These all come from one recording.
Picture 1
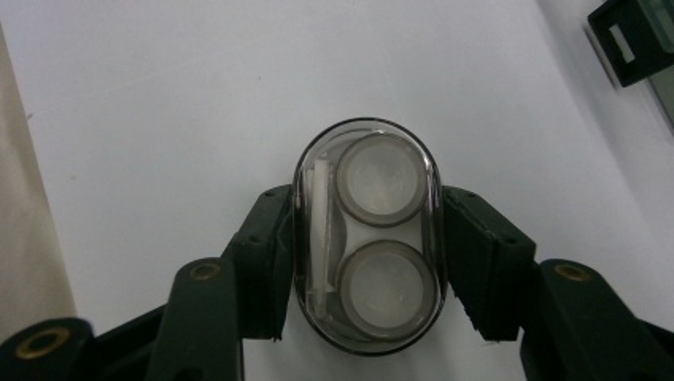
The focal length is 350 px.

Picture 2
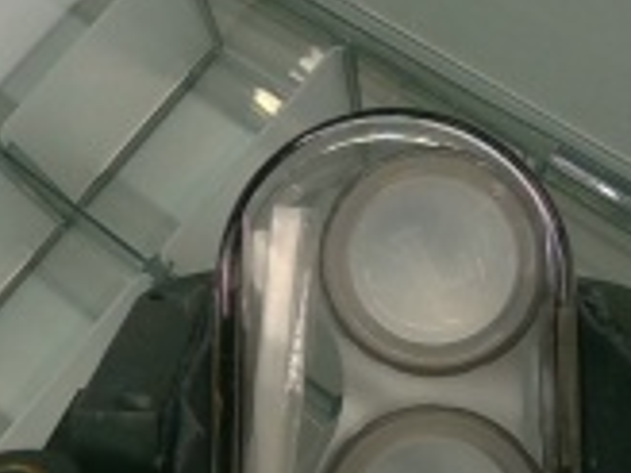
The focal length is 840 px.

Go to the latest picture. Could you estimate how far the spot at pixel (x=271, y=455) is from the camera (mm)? Estimated at 83 millimetres.
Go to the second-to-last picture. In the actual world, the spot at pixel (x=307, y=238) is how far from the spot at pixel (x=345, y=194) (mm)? Best guess: 14 millimetres.
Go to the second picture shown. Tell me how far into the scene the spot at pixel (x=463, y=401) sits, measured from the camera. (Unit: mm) The camera is 85 millimetres from the spot at pixel (x=463, y=401).
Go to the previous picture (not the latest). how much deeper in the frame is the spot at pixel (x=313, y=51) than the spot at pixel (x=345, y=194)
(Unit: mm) I'd say 38 millimetres.
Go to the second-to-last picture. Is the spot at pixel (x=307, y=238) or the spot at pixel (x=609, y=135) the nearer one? The nearer one is the spot at pixel (x=307, y=238).
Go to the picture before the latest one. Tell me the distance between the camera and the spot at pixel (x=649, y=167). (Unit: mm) Its depth is about 112 millimetres.
